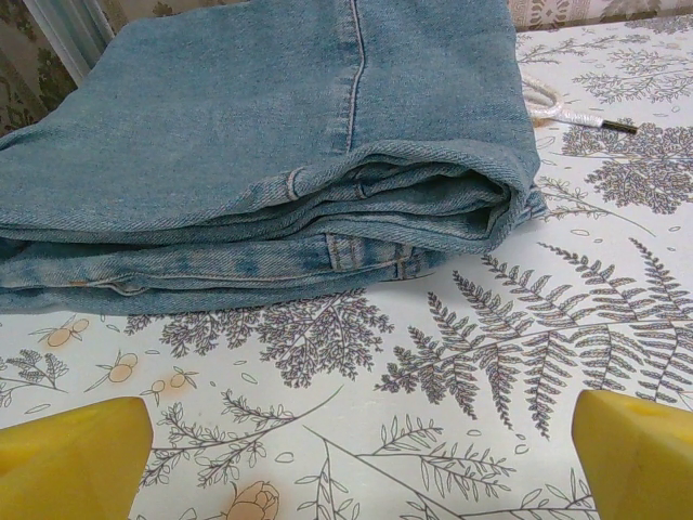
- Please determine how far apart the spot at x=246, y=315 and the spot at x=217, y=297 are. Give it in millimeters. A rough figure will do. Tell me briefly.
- Around 17 millimetres.
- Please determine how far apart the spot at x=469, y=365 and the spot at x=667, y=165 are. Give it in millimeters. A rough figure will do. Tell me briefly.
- Around 175 millimetres.
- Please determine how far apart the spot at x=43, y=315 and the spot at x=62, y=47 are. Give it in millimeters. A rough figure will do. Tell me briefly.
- Around 290 millimetres.
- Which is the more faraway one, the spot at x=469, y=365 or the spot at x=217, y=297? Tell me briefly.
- The farther one is the spot at x=217, y=297.
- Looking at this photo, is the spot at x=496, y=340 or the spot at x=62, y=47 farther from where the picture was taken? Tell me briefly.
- The spot at x=62, y=47 is further.
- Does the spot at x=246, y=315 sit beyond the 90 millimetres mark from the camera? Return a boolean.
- True
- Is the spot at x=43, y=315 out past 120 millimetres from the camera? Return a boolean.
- True
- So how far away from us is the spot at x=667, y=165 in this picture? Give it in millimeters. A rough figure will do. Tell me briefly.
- It's 237 millimetres away.
